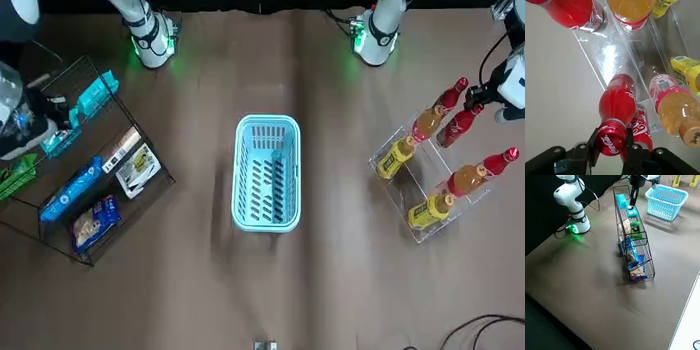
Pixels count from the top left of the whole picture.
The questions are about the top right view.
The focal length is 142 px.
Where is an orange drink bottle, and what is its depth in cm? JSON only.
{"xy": [679, 109], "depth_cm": 20.2}
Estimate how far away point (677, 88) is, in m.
0.246
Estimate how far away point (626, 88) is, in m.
0.200
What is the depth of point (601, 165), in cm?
56.5
